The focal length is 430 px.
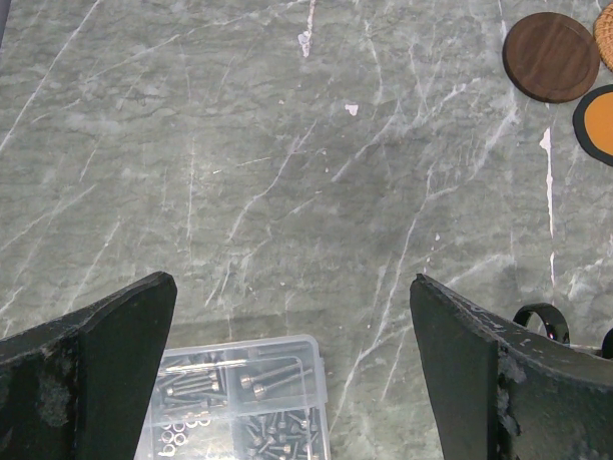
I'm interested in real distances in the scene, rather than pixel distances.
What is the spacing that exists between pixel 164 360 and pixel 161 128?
19.7cm

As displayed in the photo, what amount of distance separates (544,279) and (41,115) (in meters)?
0.462

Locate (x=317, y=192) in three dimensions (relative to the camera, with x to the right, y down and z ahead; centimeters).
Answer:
(0.9, -3.2, 37.5)

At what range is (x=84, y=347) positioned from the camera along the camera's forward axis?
3.53 inches

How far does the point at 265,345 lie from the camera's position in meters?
0.325

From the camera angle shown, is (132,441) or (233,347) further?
(233,347)

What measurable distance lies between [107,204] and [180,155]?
7.5 cm

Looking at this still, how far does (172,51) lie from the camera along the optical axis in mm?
395

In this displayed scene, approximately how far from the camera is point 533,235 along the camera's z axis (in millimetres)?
373

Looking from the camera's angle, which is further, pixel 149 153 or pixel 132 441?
pixel 149 153

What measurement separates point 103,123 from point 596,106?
0.447 m

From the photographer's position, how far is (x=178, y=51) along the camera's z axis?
1.295 ft

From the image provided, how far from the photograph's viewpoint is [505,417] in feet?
0.257

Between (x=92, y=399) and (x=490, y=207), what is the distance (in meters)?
0.354

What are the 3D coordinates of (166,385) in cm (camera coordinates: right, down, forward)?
(-10.8, 12.0, 33.2)

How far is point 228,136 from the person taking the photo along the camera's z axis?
15.02 inches

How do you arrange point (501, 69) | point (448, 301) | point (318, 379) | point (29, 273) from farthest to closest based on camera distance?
1. point (501, 69)
2. point (29, 273)
3. point (318, 379)
4. point (448, 301)

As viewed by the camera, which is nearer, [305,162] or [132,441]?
[132,441]

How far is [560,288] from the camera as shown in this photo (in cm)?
36.5

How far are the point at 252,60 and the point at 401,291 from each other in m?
0.245

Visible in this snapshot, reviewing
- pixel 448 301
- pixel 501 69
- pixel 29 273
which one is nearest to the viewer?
pixel 448 301

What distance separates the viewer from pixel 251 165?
378 mm

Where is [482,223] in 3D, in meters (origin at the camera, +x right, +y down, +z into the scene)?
(0.152, -0.005, 0.373)
